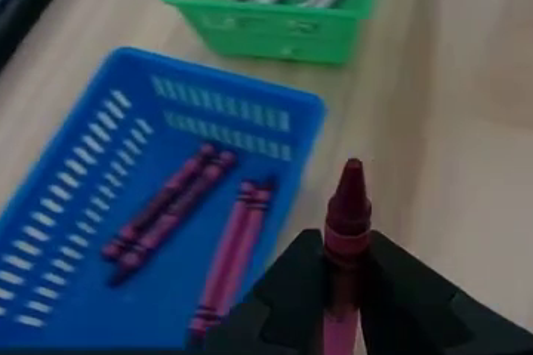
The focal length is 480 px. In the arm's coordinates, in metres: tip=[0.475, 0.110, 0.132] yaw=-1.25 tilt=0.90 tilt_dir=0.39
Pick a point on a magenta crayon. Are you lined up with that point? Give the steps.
Magenta crayon: at (341, 272)
Going straight down, the gripper lands at: (348, 254)
Gap right in the picture ≈ -0.001 m
Gap up in the picture ≈ -0.009 m
Picture right, in the arm's axes = (cos(yaw), sin(yaw)) = (cos(-1.25), sin(-1.25)) = (0.315, -0.949)
Picture up, in the arm's axes = (-sin(yaw), cos(yaw)) = (0.949, 0.315)
Move = gap right × picture right + gap up × picture up = -0.001 × (0.315, -0.949) + (-0.009) × (0.949, 0.315) = (-0.009, -0.002) m
New position = tip + move = (0.475, 0.110) + (-0.009, -0.002) = (0.466, 0.108) m
Distance to move = √((-0.009)² + (-0.002)²) = 0.009 m
Lined up (within 0.02 m)? 0.009 < 0.02, so yes
